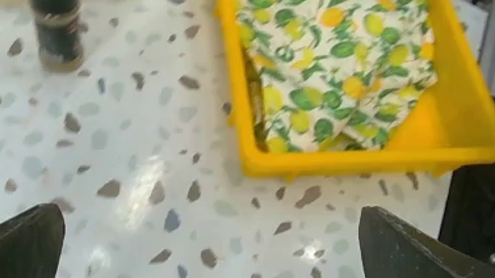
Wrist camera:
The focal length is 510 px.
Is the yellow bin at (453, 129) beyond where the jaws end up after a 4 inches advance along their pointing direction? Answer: yep
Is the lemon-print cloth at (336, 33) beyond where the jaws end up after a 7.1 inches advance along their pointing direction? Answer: yep
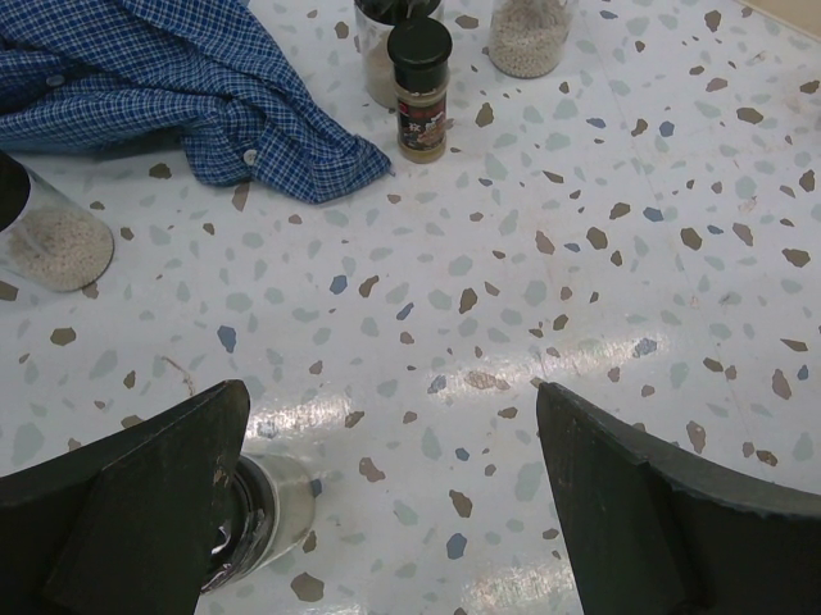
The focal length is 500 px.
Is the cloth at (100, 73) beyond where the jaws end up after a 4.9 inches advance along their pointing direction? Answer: yep
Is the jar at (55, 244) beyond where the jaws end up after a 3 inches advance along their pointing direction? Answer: yep
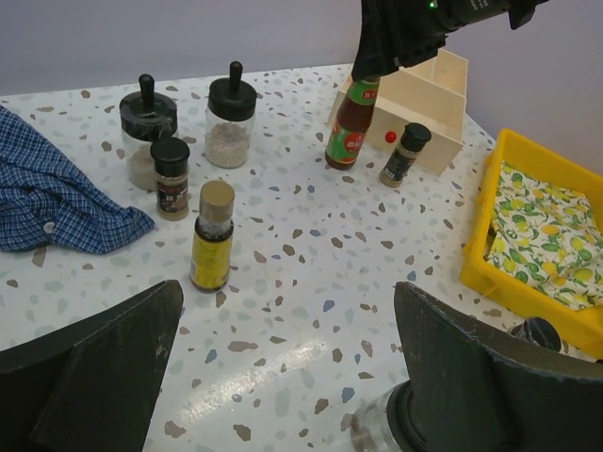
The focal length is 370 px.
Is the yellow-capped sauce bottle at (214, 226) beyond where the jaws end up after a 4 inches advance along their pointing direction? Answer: yep
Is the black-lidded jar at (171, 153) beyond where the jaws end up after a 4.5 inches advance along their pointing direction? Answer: yep
